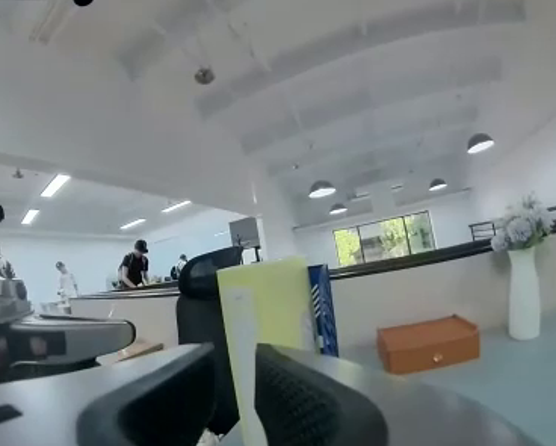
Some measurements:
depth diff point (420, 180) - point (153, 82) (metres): 3.14
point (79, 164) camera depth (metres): 1.77
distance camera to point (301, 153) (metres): 5.18
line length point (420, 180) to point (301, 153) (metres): 3.30
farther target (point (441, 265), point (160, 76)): point (160, 76)
